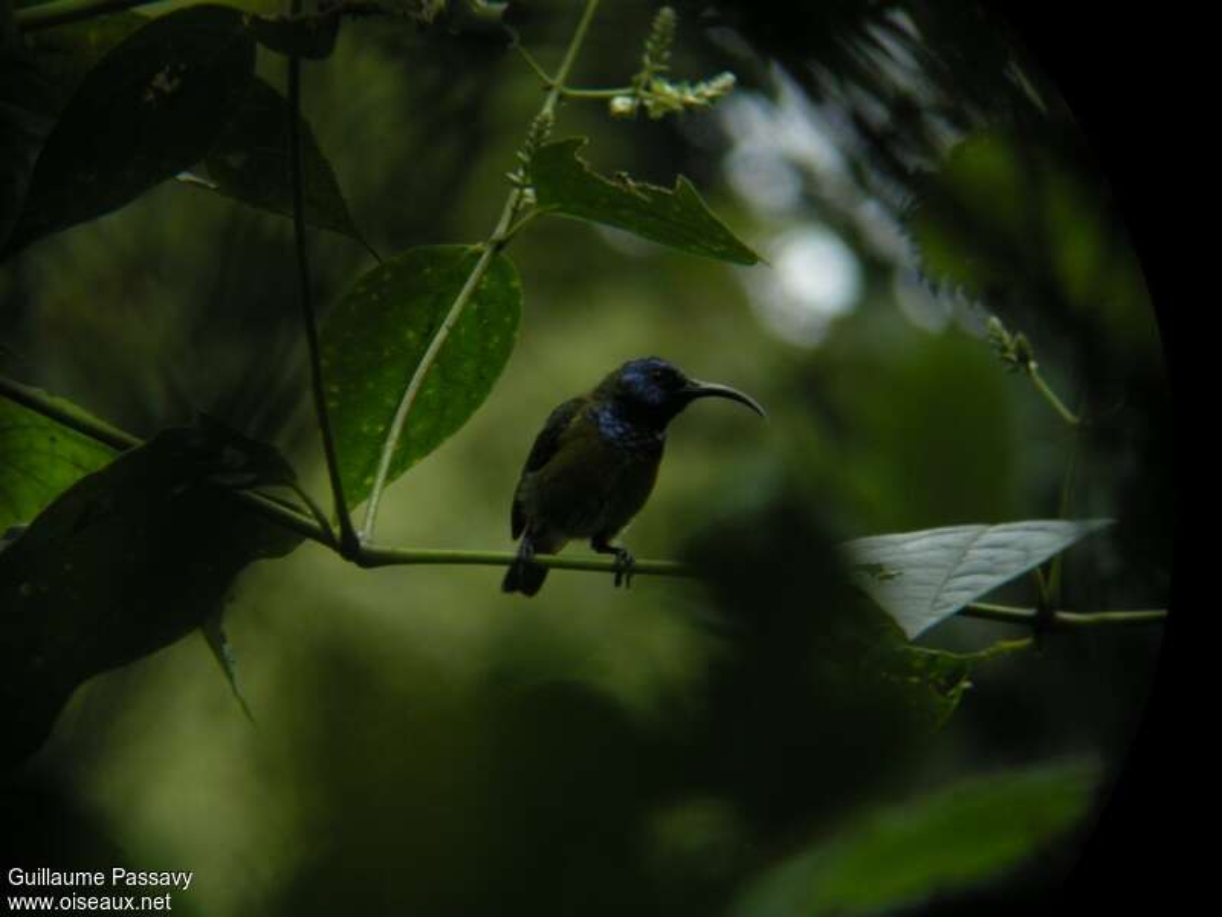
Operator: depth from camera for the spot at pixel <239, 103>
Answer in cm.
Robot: 61.9
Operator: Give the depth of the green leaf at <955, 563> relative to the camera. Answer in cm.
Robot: 59.1
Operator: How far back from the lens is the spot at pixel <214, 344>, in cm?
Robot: 56.1
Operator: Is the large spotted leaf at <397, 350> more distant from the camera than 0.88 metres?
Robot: No.
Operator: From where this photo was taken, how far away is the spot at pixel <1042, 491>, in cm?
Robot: 66.6
